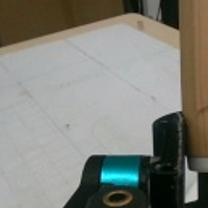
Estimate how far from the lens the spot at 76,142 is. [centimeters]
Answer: 42.1 centimeters
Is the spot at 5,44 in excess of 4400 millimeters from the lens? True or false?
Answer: false
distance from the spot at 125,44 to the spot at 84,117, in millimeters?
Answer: 247 millimeters
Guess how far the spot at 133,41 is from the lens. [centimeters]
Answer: 68.0 centimeters
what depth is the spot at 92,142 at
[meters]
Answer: 0.415 meters
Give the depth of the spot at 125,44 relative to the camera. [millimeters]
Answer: 670 millimeters
